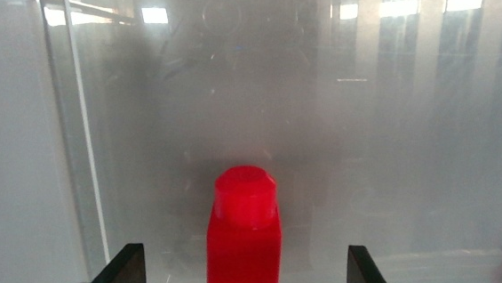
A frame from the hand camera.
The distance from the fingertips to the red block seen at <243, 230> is 0.032 metres.
